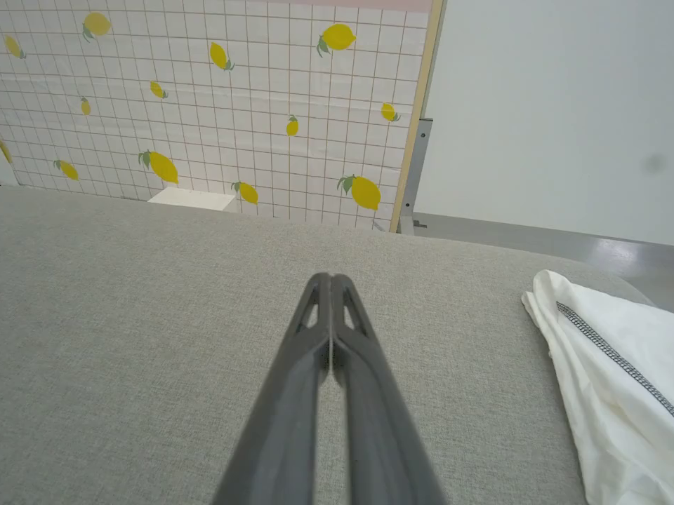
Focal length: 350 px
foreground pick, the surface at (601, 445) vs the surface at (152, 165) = The surface at (601, 445)
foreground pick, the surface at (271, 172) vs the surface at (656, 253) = The surface at (271, 172)
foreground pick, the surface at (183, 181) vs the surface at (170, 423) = The surface at (170, 423)
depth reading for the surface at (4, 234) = 14.8 inches
